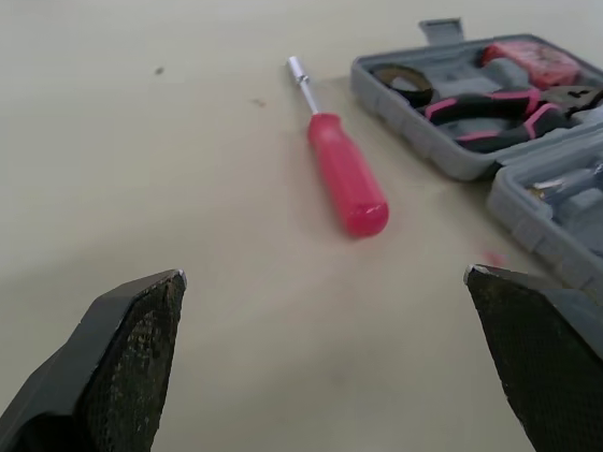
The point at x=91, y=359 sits 5.9 centimetres from the camera.
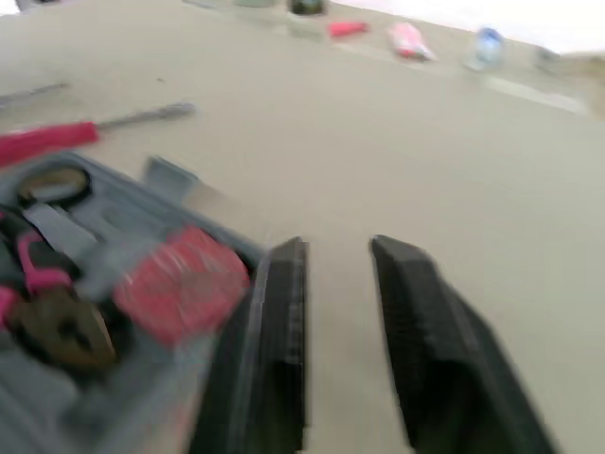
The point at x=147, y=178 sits 25.0 centimetres from the camera.
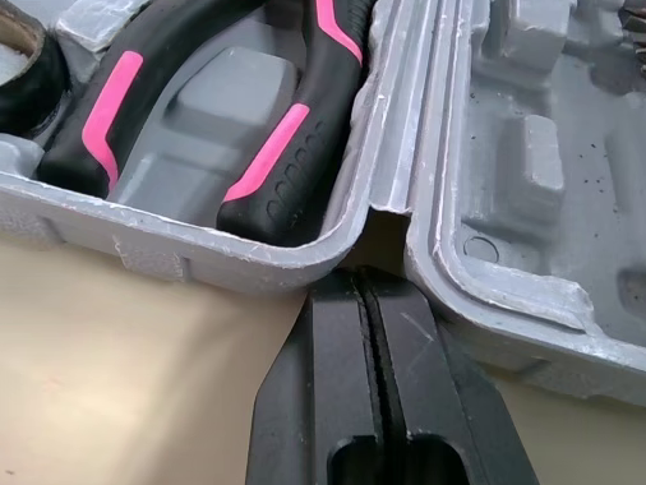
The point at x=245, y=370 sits 9.2 centimetres from the camera.
